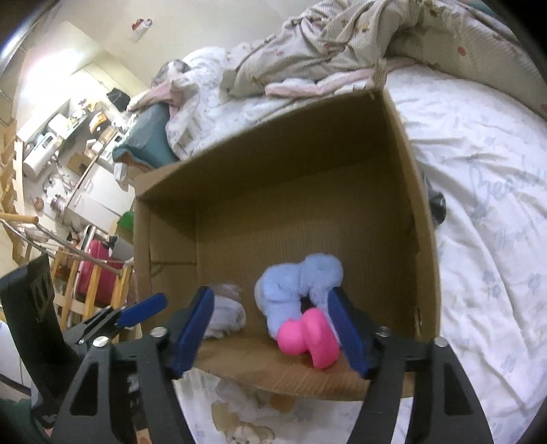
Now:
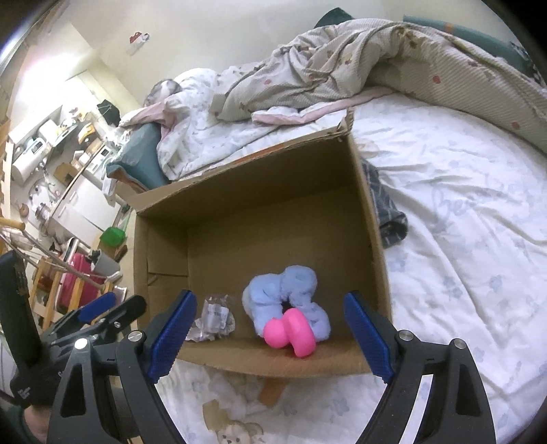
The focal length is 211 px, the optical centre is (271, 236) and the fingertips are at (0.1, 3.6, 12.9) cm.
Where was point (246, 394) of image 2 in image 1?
[258, 395]
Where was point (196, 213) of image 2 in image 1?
[203, 194]
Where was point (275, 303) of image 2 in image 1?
[292, 300]
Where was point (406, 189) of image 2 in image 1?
[442, 165]
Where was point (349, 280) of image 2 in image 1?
[380, 273]
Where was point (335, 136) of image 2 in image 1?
[365, 92]
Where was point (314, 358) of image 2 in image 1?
[337, 371]
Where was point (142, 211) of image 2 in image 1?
[142, 195]
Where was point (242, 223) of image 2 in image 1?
[255, 204]
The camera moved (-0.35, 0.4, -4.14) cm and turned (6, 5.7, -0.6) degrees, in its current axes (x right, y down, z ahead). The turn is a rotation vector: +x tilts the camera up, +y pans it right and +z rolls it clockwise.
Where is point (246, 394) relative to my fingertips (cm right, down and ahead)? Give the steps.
Same point in image 1: (258, 395)
Lens distortion: large, but it has little effect on this depth
Without the rotation = (258, 395) rotated by (-6, -5.7, 0.6) degrees = (233, 435)
Parallax in y = 435 − 394 = 41 px
Pixels from centre = 435 − 236 = 199 px
Depth = (focal length × move down − pixels from centre × move ahead) ÷ parallax = (211 × 0.4 − 199 × (-4.14)) ÷ 41 = (84.4 − (-823.86)) ÷ 41 = 908.26 ÷ 41 = 22.2 cm
Right of the camera ≈ -3.4 cm
Down from the camera ≈ 21.0 cm
Offset = (right, down, depth) − fingertips = (-3.4, 21.0, 22.2) − (0.1, 3.6, 12.9) = (-3.5, 17.4, 9.3) cm
Between the fingers? no
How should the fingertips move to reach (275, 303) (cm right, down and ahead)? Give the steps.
Same point in image 1: (292, 300)
Lens distortion: small
Without the rotation = (292, 300) rotated by (-6, -5.7, 0.6) degrees = (271, 325)
Parallax in y = 325 − 303 = 22 px
Pixels from centre = 325 − 236 = 89 px
Depth = (focal length × move down − pixels from centre × move ahead) ÷ parallax = (211 × 0.4 − 89 × (-4.14)) ÷ 22 = (84.4 − (-368.46)) ÷ 22 = 452.86 ÷ 22 = 20.6 cm
Right of the camera ≈ 0.3 cm
Down from the camera ≈ 6.8 cm
Offset = (right, down, depth) − fingertips = (0.3, 6.8, 20.6) − (0.1, 3.6, 12.9) = (0.2, 3.2, 7.7) cm
Between the fingers? no
